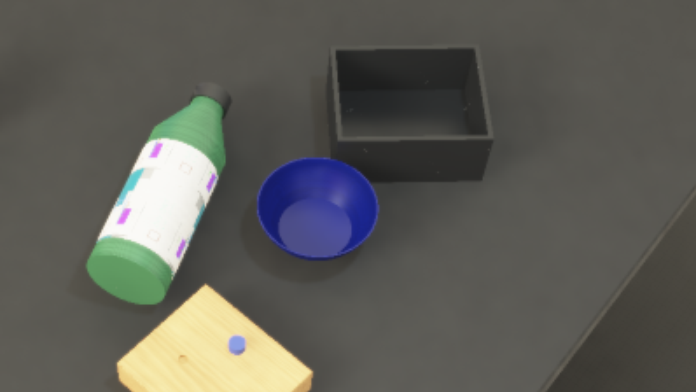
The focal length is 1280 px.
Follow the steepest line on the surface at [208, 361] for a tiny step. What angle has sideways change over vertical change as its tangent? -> about 90°
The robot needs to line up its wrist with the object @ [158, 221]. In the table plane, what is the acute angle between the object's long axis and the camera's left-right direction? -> about 73°
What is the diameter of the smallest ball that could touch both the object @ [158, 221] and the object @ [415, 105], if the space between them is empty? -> about 77 mm
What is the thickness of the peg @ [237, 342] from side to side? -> about 12 mm
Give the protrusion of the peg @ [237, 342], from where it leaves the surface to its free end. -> about 7 mm
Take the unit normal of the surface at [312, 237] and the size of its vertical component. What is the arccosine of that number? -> about 0°
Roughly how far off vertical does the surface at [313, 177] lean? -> about 31°
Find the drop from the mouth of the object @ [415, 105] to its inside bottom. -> about 49 mm
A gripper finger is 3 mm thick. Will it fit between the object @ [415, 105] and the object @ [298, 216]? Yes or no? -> yes
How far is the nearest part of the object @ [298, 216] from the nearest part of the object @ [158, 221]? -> about 35 mm
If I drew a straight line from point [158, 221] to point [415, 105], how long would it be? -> about 253 mm
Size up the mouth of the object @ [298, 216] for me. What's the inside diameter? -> about 86 mm
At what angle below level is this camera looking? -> about 54°
